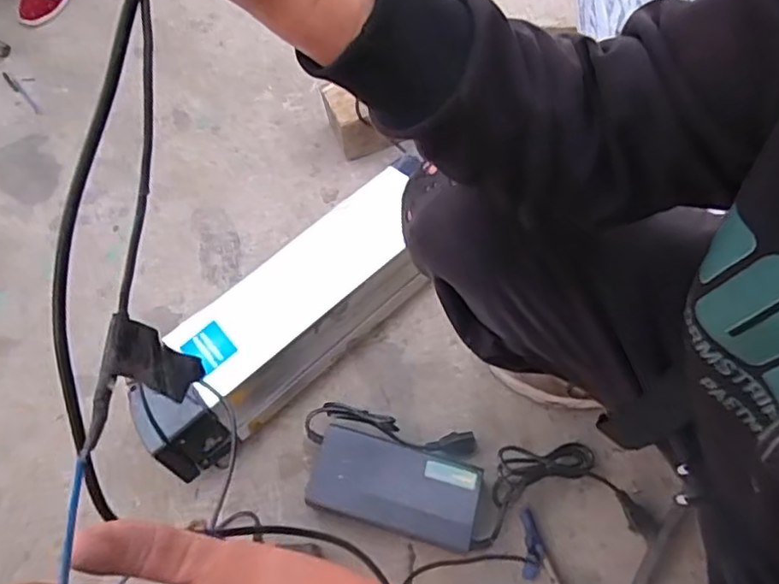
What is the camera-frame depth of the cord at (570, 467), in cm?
69.1
